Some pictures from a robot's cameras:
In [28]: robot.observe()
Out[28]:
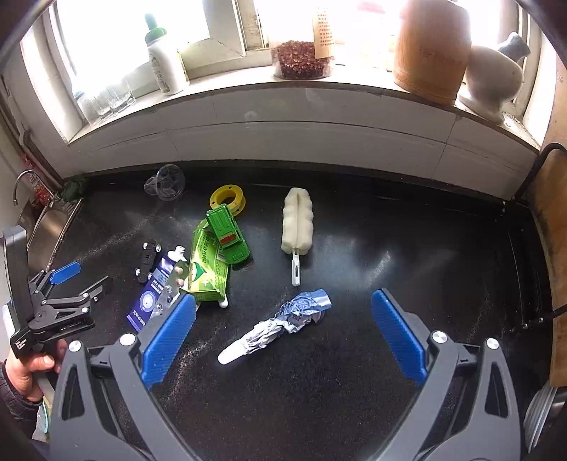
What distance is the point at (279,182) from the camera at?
35.8 centimeters
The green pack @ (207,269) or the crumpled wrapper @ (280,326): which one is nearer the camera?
the crumpled wrapper
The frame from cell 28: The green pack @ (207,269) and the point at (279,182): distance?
18.8 centimeters
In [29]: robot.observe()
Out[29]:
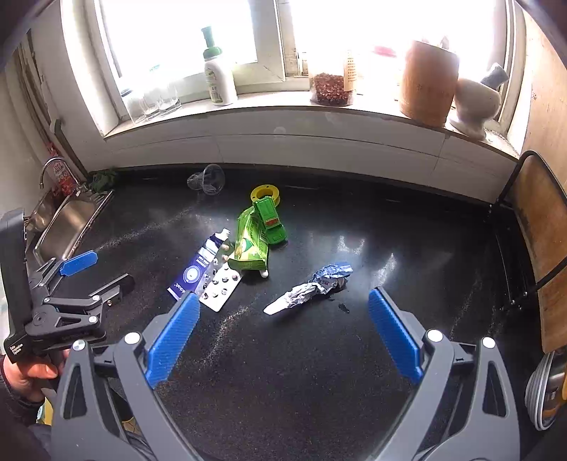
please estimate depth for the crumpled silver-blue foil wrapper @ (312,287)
28.8 centimeters
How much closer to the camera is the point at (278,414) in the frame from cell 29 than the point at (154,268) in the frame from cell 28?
9.0 centimeters
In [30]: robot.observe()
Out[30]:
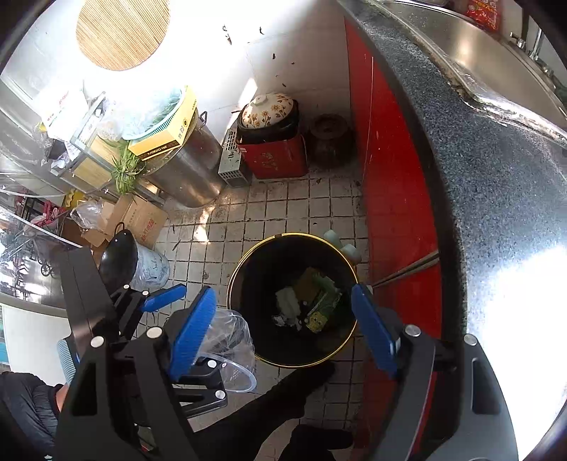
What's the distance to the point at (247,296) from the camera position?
45.8 centimeters
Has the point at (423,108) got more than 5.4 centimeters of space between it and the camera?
yes
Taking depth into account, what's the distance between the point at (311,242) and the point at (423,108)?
31.3 centimeters
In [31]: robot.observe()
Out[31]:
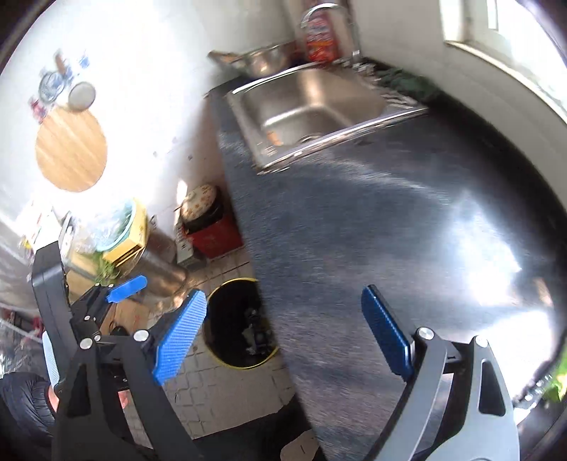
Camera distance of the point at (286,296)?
25.1 centimeters
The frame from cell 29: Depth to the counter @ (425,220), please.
37.2 centimeters
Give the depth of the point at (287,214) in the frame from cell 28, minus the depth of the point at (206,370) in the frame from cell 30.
14.1 centimeters
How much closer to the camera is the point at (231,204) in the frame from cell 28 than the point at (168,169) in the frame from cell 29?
18.0 centimeters
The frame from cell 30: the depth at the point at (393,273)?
37.4 centimeters
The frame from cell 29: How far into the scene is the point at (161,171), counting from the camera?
52.5 centimeters
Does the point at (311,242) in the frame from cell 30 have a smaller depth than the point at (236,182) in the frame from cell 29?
yes
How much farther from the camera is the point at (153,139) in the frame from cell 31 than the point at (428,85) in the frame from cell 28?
66.1 centimeters
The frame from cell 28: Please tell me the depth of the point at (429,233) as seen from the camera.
28.6 centimeters
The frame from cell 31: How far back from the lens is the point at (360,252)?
25.3 centimeters
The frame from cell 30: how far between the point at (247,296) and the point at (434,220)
41.0 centimeters
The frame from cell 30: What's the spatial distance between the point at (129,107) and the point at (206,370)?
82.6 centimeters
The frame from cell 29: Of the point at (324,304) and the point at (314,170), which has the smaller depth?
the point at (324,304)
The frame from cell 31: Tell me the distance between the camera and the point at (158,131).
80.6 centimeters
